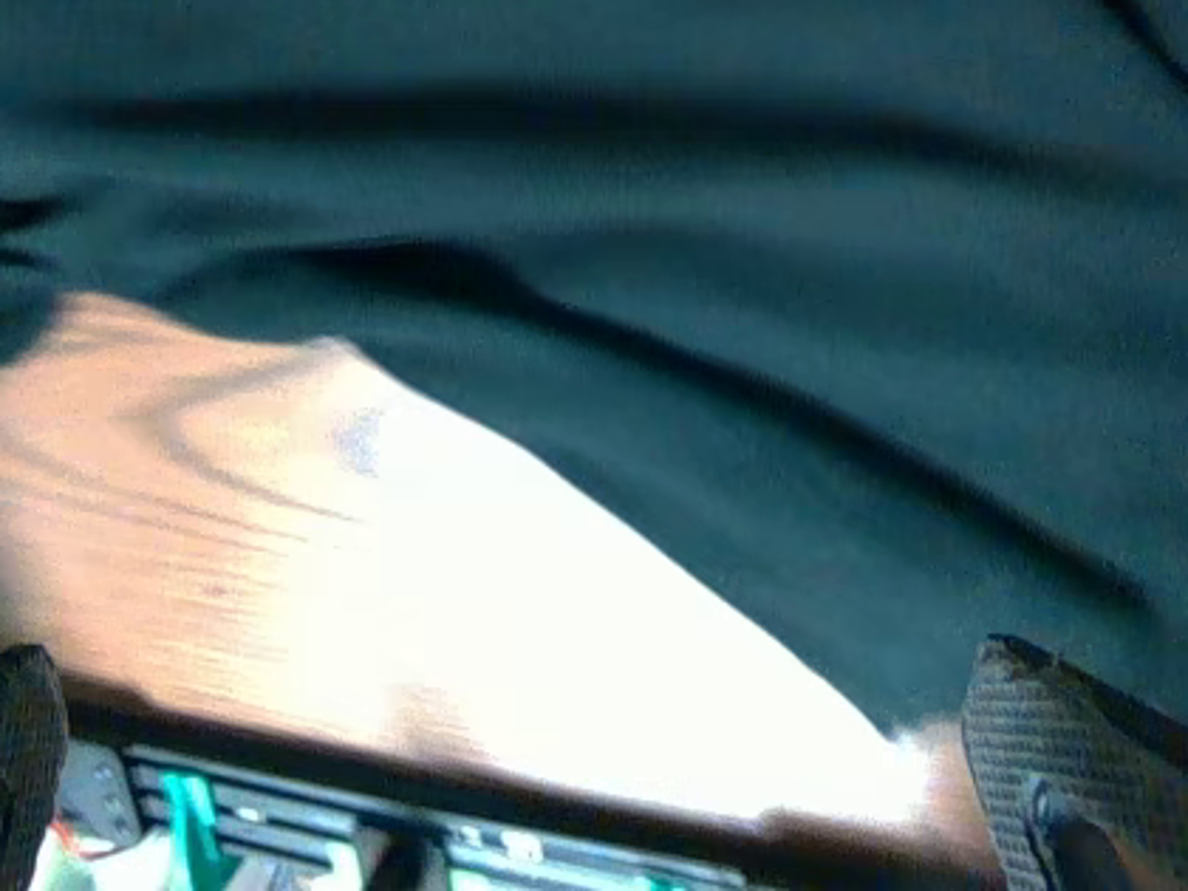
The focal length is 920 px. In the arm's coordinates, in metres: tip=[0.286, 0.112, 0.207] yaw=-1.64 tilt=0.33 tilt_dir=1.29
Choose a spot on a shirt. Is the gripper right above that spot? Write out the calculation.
Shirt: at (685, 210)
Going straight down, the gripper lands at: (732, 260)
Gap right in the picture ≈ -0.016 m
Gap up in the picture ≈ 0.015 m
Picture right, in the arm's axes = (cos(yaw), sin(yaw)) = (cos(-1.64), sin(-1.64)) = (-0.069, -0.998)
Picture up, in the arm's axes = (-sin(yaw), cos(yaw)) = (0.998, -0.069)
Move = gap right · picture right + gap up · picture up = -0.016 · (-0.069, -0.998) + 0.015 · (0.998, -0.069) = (0.016, 0.015) m
Goal = tip + move = (0.286, 0.112) + (0.016, 0.015) = (0.302, 0.127) m
Length of the move = √(0.016² + 0.015²) = 0.022 m
Lined up (within 0.02 m)? 0.022 ≥ 0.02, so no
